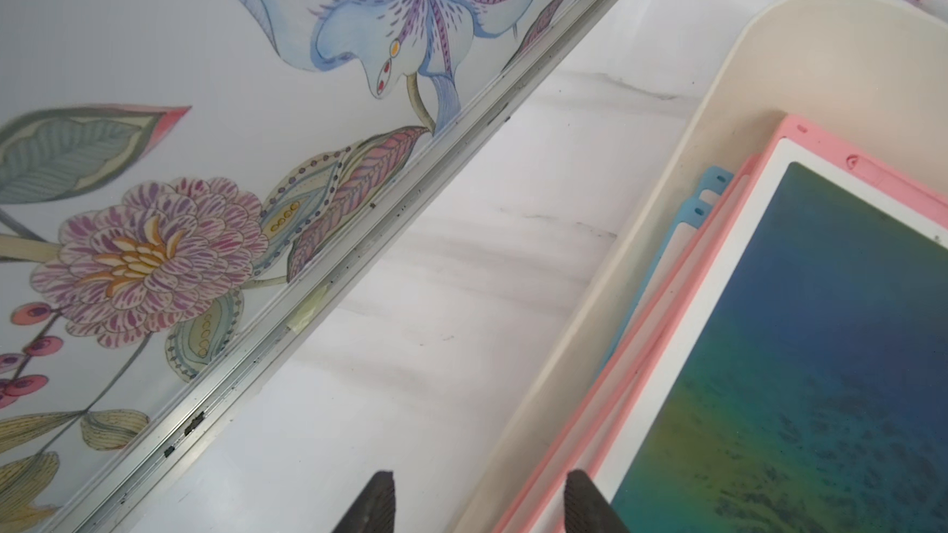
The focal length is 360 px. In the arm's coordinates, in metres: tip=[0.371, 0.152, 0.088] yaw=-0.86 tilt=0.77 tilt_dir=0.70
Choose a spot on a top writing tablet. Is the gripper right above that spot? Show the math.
Top writing tablet: at (838, 393)
Going straight down, the gripper lands at: (481, 456)
Gap right in the image: about 0.132 m
Gap up in the image: about 0.024 m
Image right, in the arm's axes = (cos(yaw), sin(yaw)) = (cos(-0.86), sin(-0.86)) = (0.652, -0.758)
Image up, in the arm's axes = (-sin(yaw), cos(yaw)) = (0.758, 0.652)
Move = gap right * image right + gap up * image up = 0.132 * (0.652, -0.758) + 0.024 * (0.758, 0.652) = (0.104, -0.084) m
Target = tip + move = (0.371, 0.152) + (0.104, -0.084) = (0.475, 0.068) m
Length of the move = sqrt(0.104^2 + (-0.084)^2) = 0.134 m
Lined up (within 0.02 m)? 0.134 >= 0.02, so no
